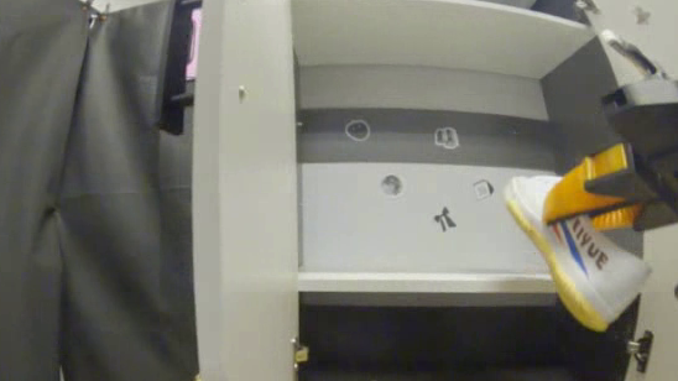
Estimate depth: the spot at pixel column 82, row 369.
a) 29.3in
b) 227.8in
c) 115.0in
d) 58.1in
a
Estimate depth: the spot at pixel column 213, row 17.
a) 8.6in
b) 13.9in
a
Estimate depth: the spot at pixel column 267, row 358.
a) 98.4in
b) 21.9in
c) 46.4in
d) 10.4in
d
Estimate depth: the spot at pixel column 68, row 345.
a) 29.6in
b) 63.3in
a
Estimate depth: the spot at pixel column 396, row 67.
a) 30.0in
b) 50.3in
a
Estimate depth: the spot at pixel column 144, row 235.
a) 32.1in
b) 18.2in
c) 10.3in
a
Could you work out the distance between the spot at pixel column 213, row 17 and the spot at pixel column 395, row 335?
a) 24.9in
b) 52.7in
a
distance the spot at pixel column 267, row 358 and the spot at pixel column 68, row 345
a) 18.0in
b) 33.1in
b
